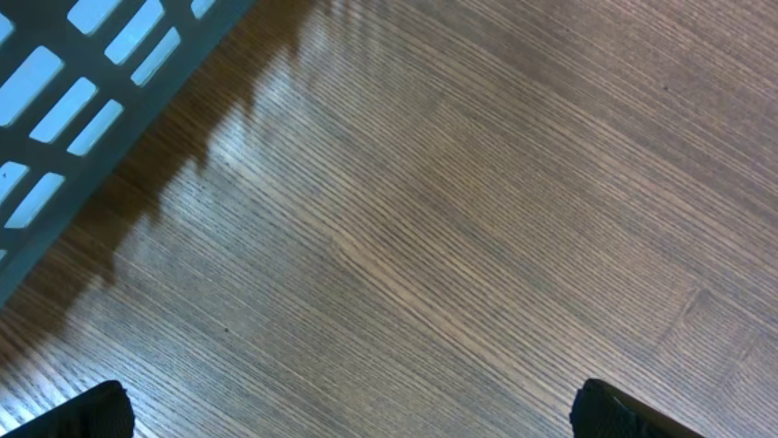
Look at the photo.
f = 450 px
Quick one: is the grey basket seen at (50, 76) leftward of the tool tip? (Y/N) Y
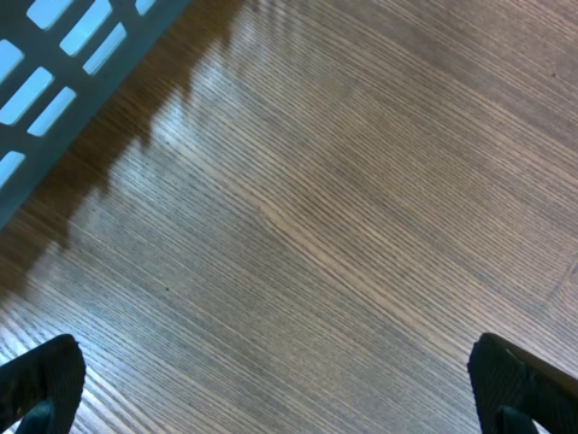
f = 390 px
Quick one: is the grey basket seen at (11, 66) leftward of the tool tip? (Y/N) Y
